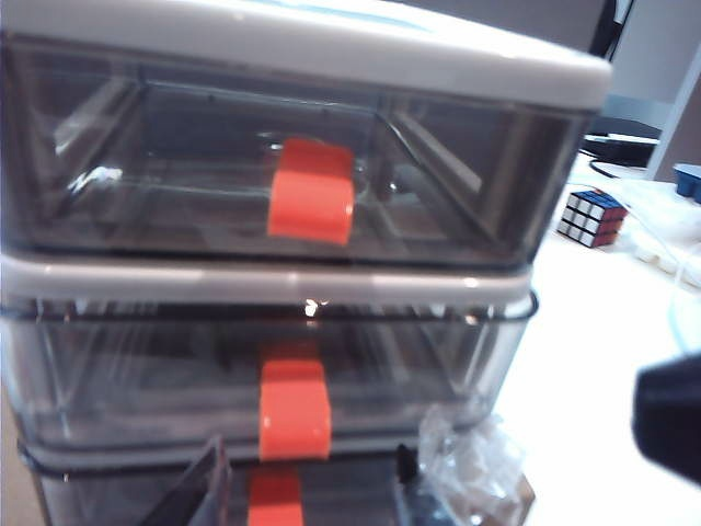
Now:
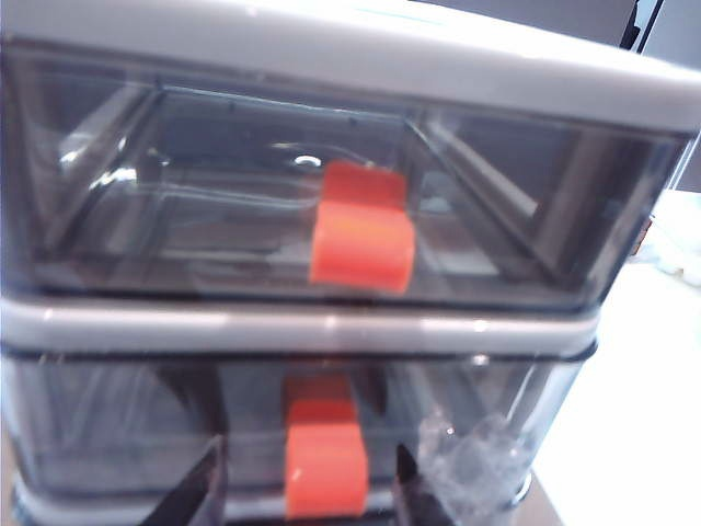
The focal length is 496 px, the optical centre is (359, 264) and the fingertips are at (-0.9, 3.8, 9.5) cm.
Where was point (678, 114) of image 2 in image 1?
[581, 93]
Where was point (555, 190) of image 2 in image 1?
[495, 167]
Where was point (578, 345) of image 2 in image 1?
[517, 301]
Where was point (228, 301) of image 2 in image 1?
[204, 260]
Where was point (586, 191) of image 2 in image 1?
[517, 166]
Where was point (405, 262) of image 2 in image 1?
[345, 215]
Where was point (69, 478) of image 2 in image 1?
[66, 432]
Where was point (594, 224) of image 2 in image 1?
[524, 195]
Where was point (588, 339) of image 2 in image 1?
[525, 295]
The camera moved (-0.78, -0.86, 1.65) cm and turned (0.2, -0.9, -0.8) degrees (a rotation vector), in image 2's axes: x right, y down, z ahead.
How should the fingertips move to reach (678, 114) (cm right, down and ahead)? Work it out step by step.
In image 1: (581, 93)
Lens distortion: small
With the camera's turn undone = (581, 93) rotated by (-0.2, 0.9, 0.8) degrees = (593, 97)
Parallax in x = 593 - 678 = -85 px
Pixels from centre = 593 - 359 = 234 px
Depth = (focal length × move right - pixels from centre × move ahead) / parallax = (496 × (-0.78) - 234 × 1.65) / (-85) = (-386.88 - 386.1) / (-85) = -772.98 / (-85) = 9.1 cm
Right of the camera = (x - centre x) × depth / focal length = (678 - 359) × 9.1 / 496 = 5.9 cm
Down from the camera = (y - centre y) × depth / focal length = (114 - 264) × 9.1 / 496 = -2.8 cm
From the fingertips = (right, down, depth) - fingertips = (5.9, -2.8, 9.1) - (-0.9, 3.8, 9.5) = (6.8, -6.6, -0.4) cm
Between the fingers? no
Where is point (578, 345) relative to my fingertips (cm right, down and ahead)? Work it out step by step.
In image 1: (517, 301)
Lens distortion: small
With the camera's turn undone = (517, 301) rotated by (-0.2, 0.9, 0.8) degrees = (525, 305)
Parallax in x = 525 - 578 = -53 px
Pixels from centre = 525 - 359 = 166 px
Depth = (focal length × move right - pixels from centre × move ahead) / parallax = (496 × (-0.78) - 166 × 1.65) / (-53) = (-386.88 - 273.9) / (-53) = -660.78 / (-53) = 12.5 cm
Right of the camera = (x - centre x) × depth / focal length = (578 - 359) × 12.5 / 496 = 5.5 cm
Down from the camera = (y - centre y) × depth / focal length = (345 - 264) × 12.5 / 496 = 2.0 cm
From the fingertips = (right, down, depth) - fingertips = (5.5, 2.0, 12.5) - (-0.9, 3.8, 9.5) = (6.4, -1.8, 3.0) cm
Between the fingers? no
